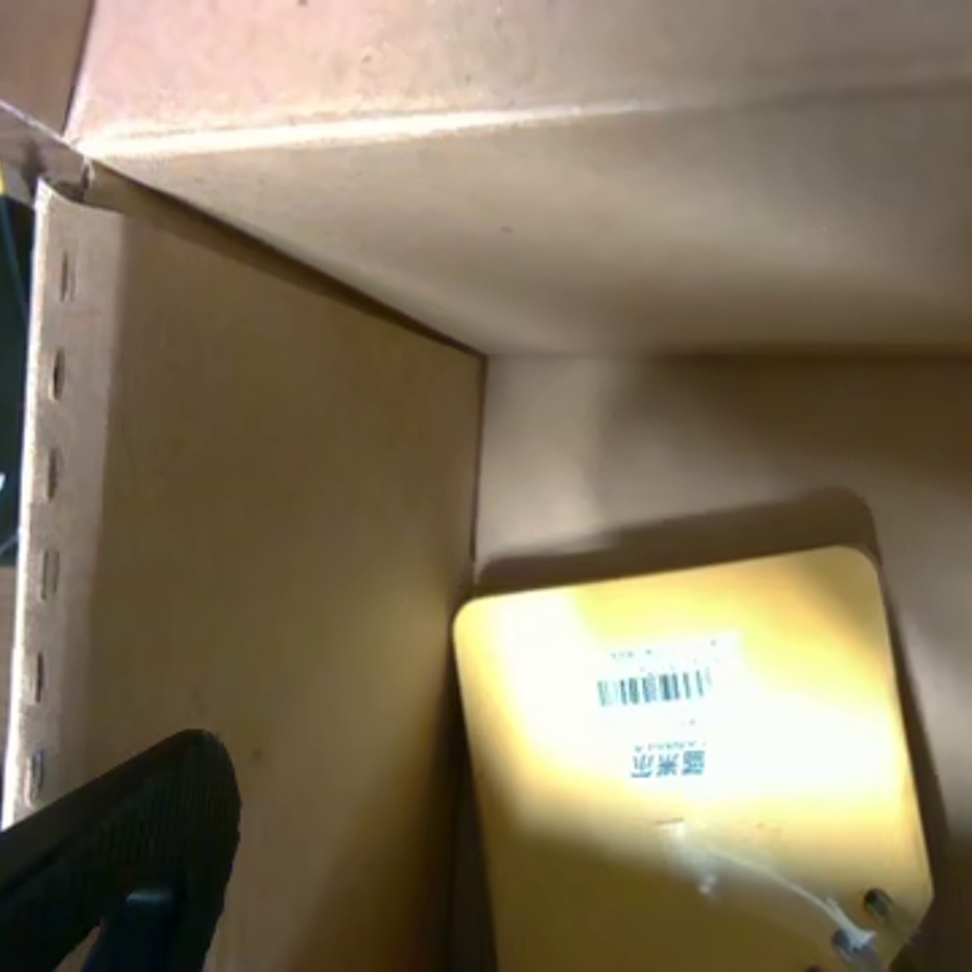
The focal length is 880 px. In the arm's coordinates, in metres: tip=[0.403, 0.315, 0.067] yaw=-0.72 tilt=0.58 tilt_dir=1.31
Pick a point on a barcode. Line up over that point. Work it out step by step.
Barcode: pixel (654, 689)
Where the gripper would land: (705, 711)
Error right in the image ≈ -0.008 m
Error up in the image ≈ 0.003 m
Image right, in the arm's axes = (cos(yaw), sin(yaw)) = (cos(-0.72), sin(-0.72)) = (0.752, -0.659)
Image up, in the arm's axes = (-sin(yaw), cos(yaw)) = (0.659, 0.752)
Move = error right × image right + error up × image up = -0.008 × (0.752, -0.659) + 0.003 × (0.659, 0.752) = (-0.004, 0.008) m
New position = tip + move = (0.403, 0.315) + (-0.004, 0.008) = (0.399, 0.323) m
Length of the move = √((-0.004)² + 0.008²) = 0.009 m
Lined up to begin with (within 0.02 m)? 0.009 < 0.02, so yes
